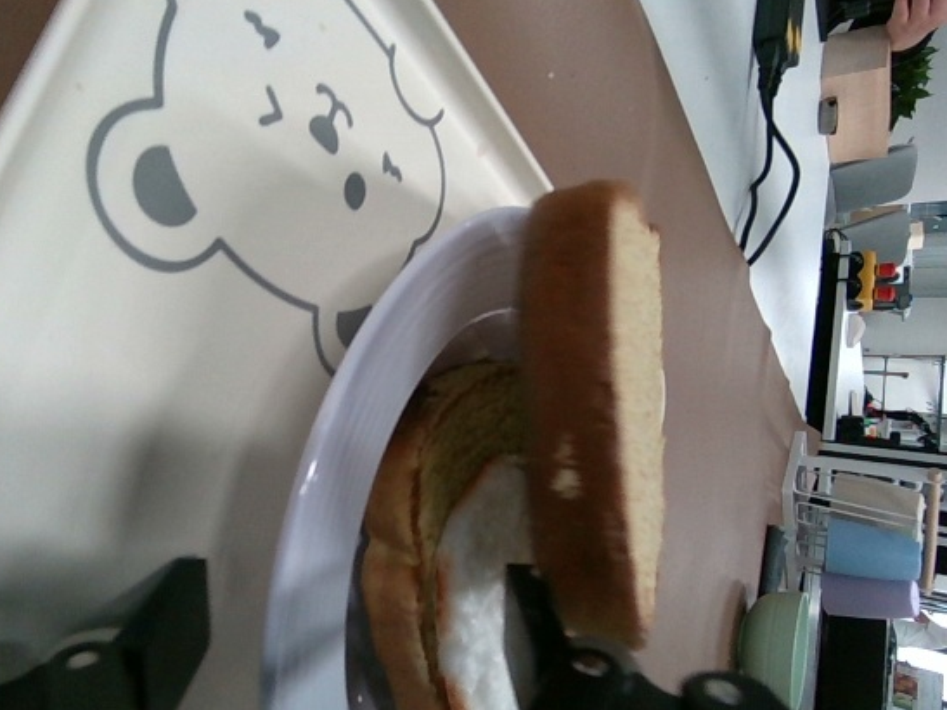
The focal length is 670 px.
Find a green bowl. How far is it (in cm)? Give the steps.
Location: (776, 624)
Endpoints: (740, 651), (807, 651)
Size in pixels = 807 - 740 = 67 px
True size ~ 6.9 cm
Distance = focal length * true size / size in pixels = 670 * 6.9 / 67 = 69.0 cm
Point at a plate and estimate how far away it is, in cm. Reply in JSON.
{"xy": [440, 309], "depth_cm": 17.3}
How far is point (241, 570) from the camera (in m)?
0.17
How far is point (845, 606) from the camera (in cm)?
96.6
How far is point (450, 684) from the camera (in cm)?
17.5
